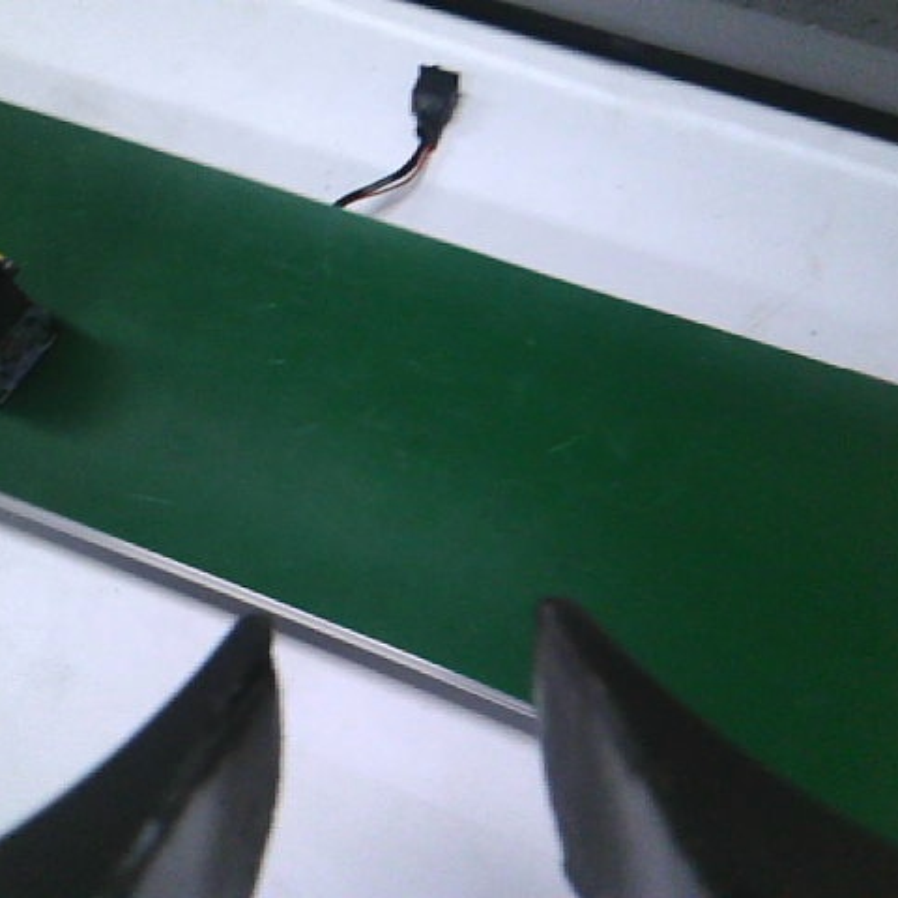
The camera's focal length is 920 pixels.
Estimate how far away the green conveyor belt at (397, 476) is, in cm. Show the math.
Real size ≈ 14.0 cm
Opposite edges: (340, 621), (483, 259)
Size in the image = √((483 − 340)² + (621 − 259)²) = 389 px
Distance = focal length × real size ÷ size in the image = 920 × 14.0 ÷ 389 = 33.1 cm
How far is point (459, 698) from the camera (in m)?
0.34
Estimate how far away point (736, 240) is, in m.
0.42
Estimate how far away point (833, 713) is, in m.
0.28
